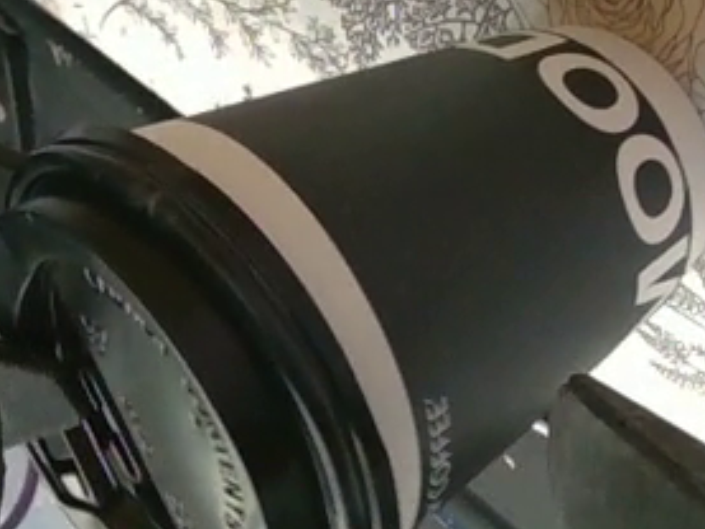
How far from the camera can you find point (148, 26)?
1.168 ft

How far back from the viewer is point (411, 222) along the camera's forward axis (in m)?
0.16

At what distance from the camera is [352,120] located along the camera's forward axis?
0.579 feet

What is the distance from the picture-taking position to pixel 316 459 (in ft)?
0.48

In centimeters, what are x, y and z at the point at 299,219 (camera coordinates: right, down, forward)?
(-0.8, -0.6, 15.4)

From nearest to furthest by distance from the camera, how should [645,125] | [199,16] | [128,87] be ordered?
[645,125]
[199,16]
[128,87]

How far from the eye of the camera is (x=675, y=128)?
0.21 meters

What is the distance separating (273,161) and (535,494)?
16.9 centimetres

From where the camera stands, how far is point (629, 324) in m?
0.20

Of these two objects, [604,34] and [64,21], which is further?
[64,21]

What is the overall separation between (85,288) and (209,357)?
2.6 centimetres

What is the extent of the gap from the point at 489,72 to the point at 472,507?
0.550 ft

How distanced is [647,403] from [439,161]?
0.11 meters

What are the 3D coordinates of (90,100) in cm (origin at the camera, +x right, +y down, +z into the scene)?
(-9.9, -6.2, 40.9)

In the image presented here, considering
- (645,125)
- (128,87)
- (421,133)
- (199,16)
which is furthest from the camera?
(128,87)

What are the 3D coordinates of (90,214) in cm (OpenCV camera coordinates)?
(-3.8, -0.7, 15.7)

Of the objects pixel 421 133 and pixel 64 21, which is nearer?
pixel 421 133

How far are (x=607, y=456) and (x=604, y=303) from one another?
0.07 meters

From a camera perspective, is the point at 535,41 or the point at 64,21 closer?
the point at 535,41

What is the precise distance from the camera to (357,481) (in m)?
0.14

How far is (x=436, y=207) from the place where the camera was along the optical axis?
0.17m

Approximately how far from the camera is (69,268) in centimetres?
15.8

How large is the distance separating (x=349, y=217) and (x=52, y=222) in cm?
4.3
